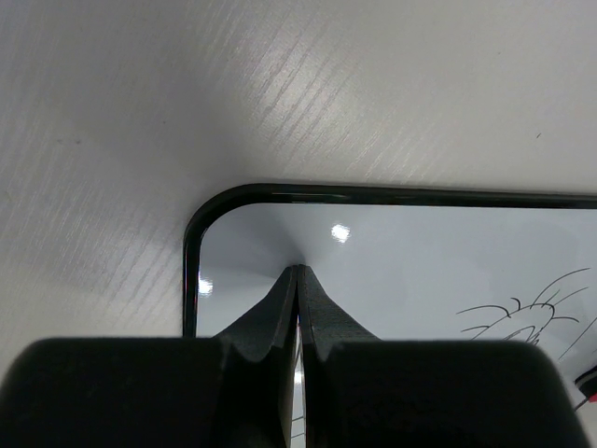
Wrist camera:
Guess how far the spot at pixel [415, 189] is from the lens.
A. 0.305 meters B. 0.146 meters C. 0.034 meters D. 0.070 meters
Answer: B
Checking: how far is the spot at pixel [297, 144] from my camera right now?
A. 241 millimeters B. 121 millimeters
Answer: B
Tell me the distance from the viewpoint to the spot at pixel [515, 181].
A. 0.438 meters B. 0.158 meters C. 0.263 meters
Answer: B
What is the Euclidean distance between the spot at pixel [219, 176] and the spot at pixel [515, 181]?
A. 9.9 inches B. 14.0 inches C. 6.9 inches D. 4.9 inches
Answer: D
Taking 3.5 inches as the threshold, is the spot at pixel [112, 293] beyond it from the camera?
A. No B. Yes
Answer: B
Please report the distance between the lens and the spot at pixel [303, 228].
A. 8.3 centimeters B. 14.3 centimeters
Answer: B
